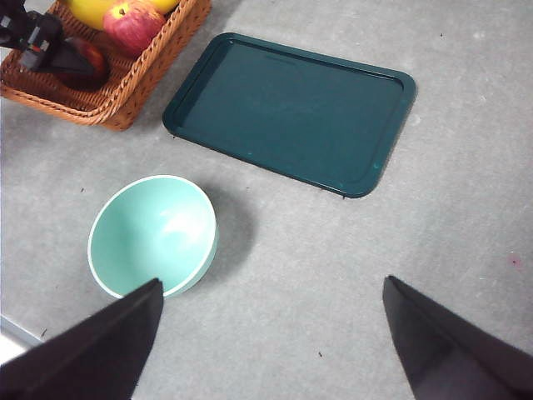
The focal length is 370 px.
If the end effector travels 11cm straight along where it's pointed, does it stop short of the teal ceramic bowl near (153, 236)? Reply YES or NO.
YES
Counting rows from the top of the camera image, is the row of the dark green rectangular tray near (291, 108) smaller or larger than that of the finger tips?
Smaller
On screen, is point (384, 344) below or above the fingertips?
Below
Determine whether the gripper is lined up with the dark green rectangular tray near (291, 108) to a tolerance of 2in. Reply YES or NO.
YES
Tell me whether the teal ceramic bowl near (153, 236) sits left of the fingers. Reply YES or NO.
YES
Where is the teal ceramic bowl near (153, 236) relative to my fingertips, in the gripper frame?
127mm to the left; 109mm down; 253mm forward
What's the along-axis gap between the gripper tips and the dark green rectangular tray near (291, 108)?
About 341mm
